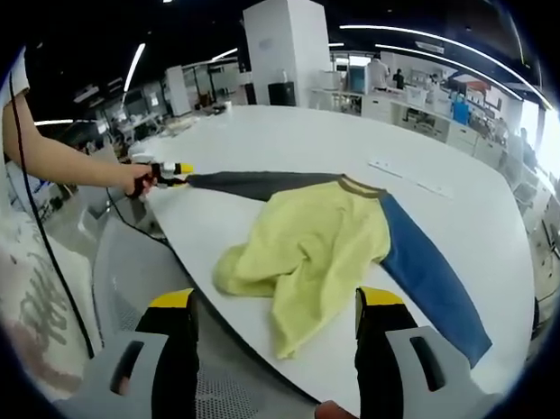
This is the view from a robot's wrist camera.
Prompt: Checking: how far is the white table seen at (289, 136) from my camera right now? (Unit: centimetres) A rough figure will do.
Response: 79 centimetres, roughly.

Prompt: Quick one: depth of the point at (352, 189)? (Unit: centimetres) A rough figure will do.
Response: About 46 centimetres.

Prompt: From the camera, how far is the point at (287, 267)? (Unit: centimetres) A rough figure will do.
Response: 30 centimetres from the camera.

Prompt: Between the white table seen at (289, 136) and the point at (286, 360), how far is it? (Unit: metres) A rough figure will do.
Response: They're about 0.79 metres apart.

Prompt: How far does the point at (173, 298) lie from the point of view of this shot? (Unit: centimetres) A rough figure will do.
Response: Its depth is about 9 centimetres.

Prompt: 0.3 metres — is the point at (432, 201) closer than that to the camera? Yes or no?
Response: no

